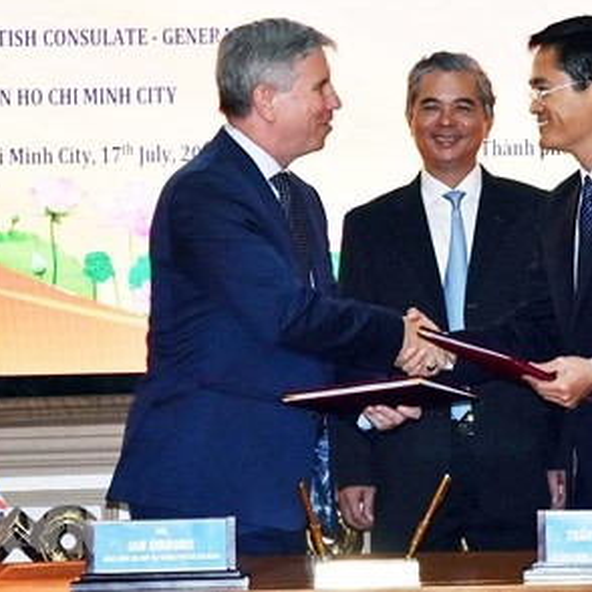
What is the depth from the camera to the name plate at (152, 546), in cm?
335.2
